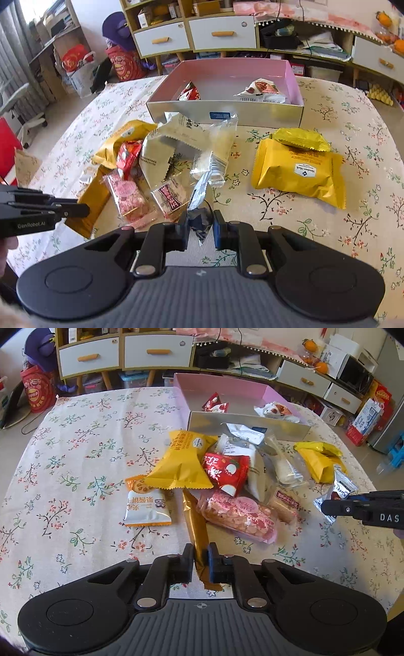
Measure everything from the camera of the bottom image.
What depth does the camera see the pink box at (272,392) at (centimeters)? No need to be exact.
40 centimeters

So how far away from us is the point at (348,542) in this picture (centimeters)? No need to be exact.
22 centimeters

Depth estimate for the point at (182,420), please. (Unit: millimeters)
314 millimeters

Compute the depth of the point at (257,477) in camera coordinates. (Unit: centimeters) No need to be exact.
22 centimeters

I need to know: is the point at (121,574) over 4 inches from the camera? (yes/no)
no

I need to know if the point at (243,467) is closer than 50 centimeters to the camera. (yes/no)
yes

